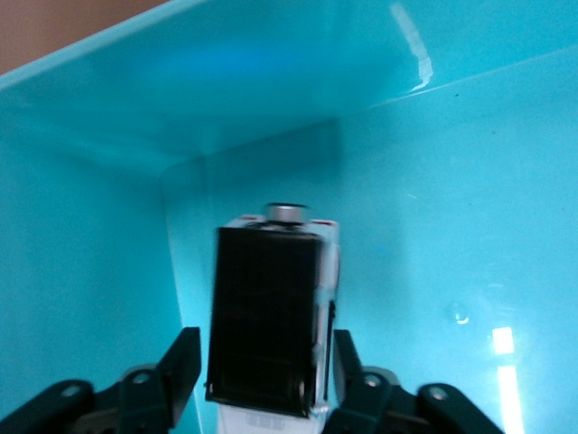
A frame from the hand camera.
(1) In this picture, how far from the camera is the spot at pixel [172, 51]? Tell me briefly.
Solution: Somewhere near 12.2cm.
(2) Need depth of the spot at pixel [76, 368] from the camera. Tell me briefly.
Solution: Roughly 15.8cm.
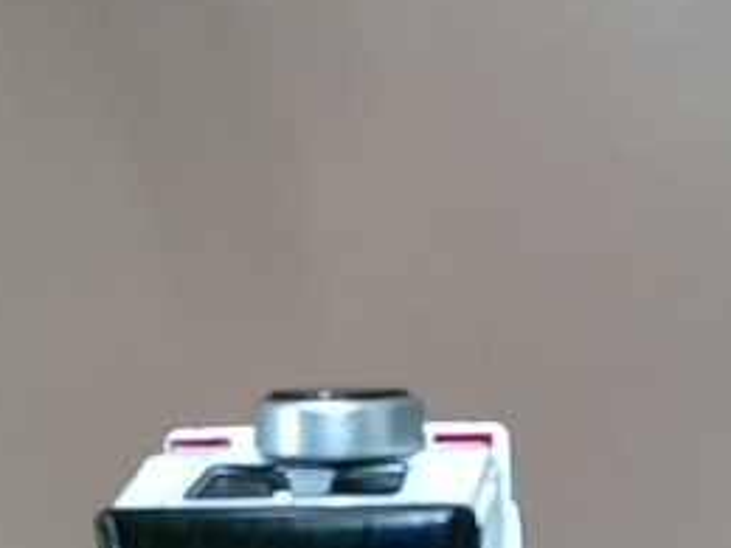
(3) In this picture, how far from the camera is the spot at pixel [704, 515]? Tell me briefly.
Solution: Somewhere near 38.2cm.
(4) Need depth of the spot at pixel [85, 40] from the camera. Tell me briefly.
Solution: Roughly 42.0cm.
